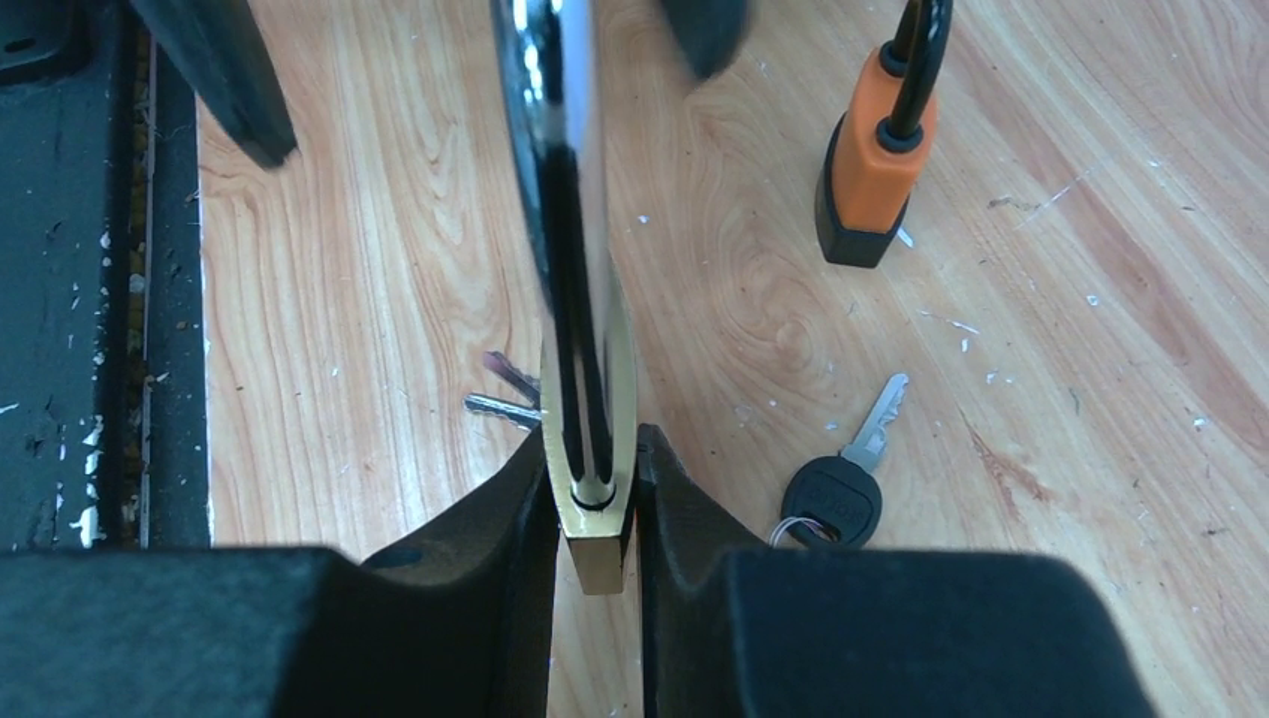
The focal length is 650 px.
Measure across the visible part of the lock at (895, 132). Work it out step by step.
Real size ≈ 2.4 cm
Edge pixels: (843, 115), (930, 144)
Size in pixels = √((930 − 843)² + (144 − 115)²) = 92 px
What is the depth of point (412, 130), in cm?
22.3
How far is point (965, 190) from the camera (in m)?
0.198
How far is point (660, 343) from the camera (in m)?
0.184
